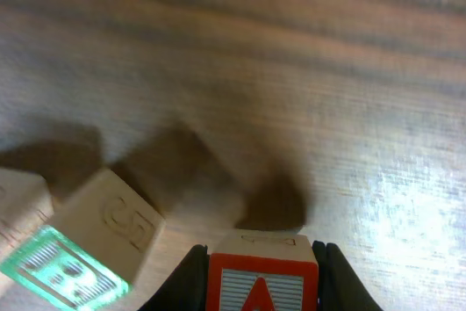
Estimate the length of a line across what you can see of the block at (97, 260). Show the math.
Physical size: about 3.1 cm
Endpoints: (54, 216), (128, 291)
Size in the image = sqrt((128 - 54)^2 + (291 - 216)^2) = 105 px
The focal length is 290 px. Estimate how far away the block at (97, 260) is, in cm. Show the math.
Distance = focal length * physical size / size in the image = 290 * 3.1 / 105 = 8.6 cm
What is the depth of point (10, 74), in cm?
8.7
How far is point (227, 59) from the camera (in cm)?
8.1
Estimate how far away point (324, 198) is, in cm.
10.1
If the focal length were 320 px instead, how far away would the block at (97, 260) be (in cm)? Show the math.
Distance = focal length * physical size / size in the image = 320 * 3.1 / 105 = 9.4 cm
